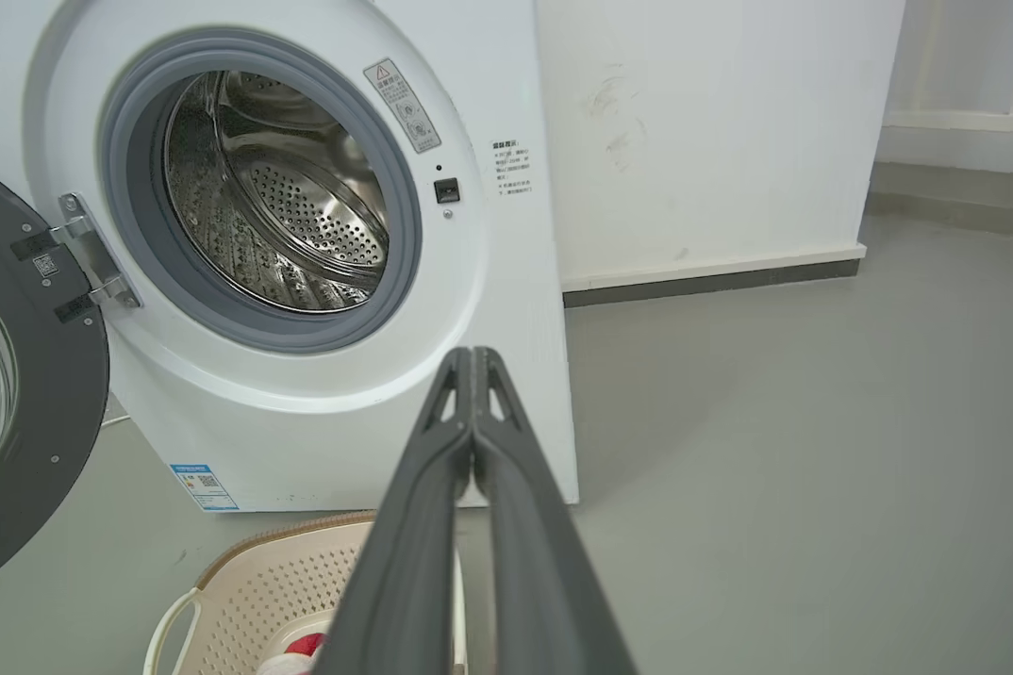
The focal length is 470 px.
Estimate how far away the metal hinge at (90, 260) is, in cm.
49.9
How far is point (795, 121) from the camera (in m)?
0.890
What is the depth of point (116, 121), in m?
0.451
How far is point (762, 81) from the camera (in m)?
0.860
